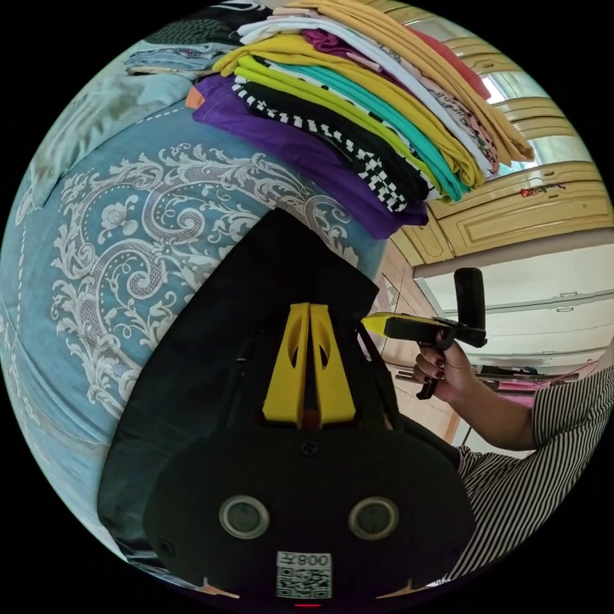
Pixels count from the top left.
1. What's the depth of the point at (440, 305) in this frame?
approx. 1.834 m
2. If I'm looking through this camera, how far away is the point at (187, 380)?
approx. 0.161 m
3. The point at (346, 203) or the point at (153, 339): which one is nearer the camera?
the point at (153, 339)
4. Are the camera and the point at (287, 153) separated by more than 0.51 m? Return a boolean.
false
